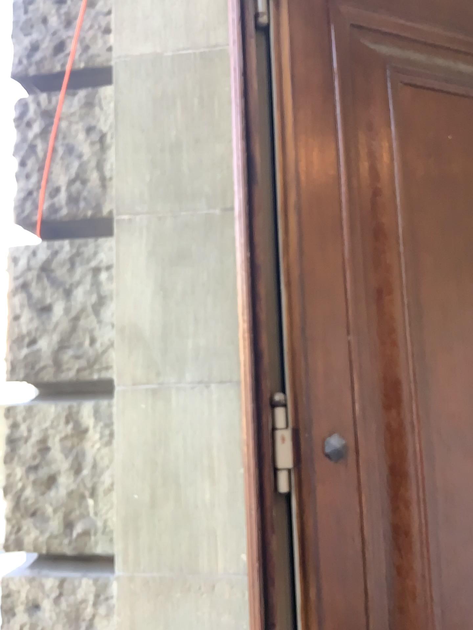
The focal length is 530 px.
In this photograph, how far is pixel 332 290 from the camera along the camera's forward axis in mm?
1349

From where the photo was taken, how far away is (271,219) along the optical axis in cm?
140

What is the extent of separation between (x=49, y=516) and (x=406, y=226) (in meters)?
1.34

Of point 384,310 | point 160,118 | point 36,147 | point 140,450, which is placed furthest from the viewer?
point 36,147

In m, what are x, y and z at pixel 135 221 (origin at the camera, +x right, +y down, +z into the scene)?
(-0.30, -0.26, 1.59)

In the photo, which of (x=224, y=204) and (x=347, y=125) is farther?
(x=224, y=204)

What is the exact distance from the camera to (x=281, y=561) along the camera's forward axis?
4.20 ft

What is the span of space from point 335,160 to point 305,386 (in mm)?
597

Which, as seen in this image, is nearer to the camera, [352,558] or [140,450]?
[352,558]

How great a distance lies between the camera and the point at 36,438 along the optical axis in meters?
1.63

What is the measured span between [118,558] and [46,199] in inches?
43.8

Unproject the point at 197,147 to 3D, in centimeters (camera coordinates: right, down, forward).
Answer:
(-11, -48, 160)

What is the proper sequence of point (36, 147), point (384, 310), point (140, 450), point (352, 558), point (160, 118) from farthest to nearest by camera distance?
1. point (36, 147)
2. point (160, 118)
3. point (140, 450)
4. point (384, 310)
5. point (352, 558)

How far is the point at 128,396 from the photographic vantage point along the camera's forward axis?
60.2 inches

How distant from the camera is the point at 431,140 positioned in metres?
1.55

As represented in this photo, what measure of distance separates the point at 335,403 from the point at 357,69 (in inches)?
36.3

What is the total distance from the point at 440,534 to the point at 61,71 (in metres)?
1.80

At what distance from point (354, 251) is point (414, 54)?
646mm

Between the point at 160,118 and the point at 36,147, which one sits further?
the point at 36,147

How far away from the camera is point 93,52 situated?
1731 mm

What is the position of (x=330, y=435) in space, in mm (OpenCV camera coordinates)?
(229, 308, 1292)

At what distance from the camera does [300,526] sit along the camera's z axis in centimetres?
125

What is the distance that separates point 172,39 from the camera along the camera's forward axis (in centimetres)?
165
